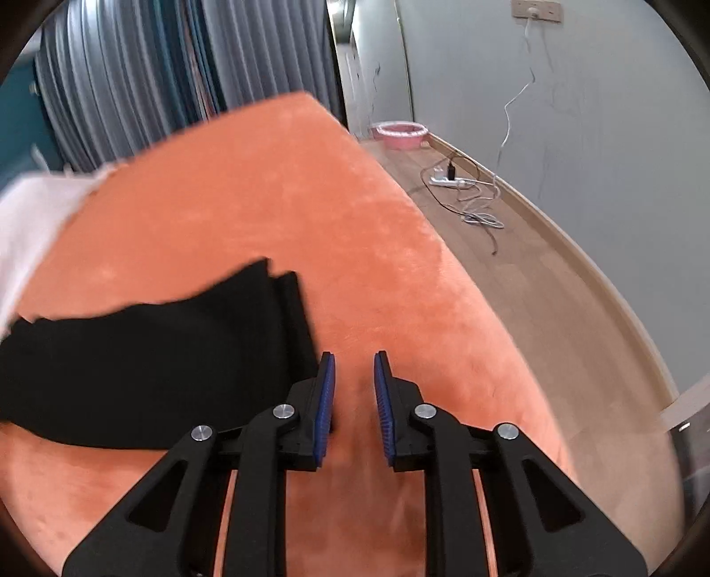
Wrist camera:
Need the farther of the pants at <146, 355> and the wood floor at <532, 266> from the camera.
the wood floor

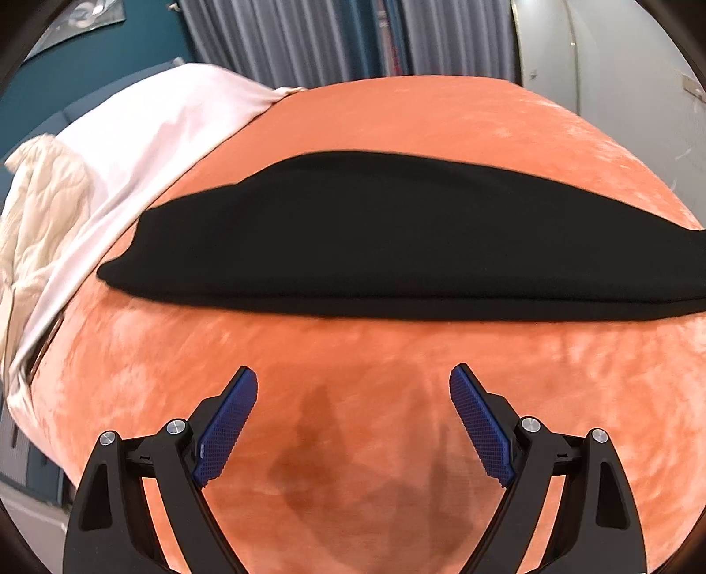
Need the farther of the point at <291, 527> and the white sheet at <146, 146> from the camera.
the white sheet at <146, 146>

